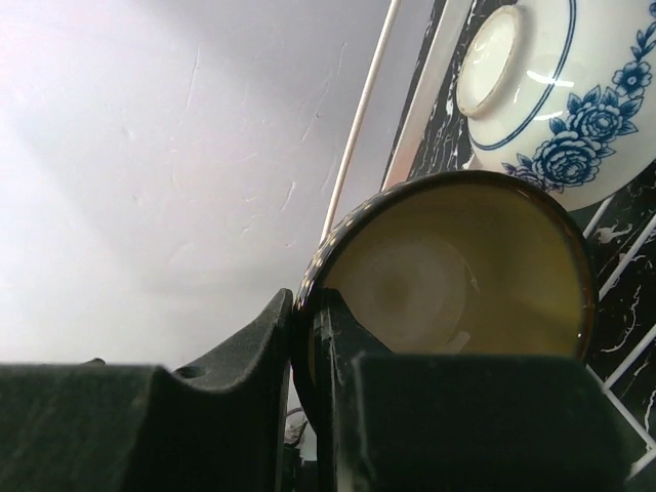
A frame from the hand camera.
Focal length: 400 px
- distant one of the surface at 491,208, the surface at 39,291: surface at 39,291
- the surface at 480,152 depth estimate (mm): 206
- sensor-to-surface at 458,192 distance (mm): 149
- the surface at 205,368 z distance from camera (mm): 74
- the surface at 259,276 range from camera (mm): 781
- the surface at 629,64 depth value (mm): 148
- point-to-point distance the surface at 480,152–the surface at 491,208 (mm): 65
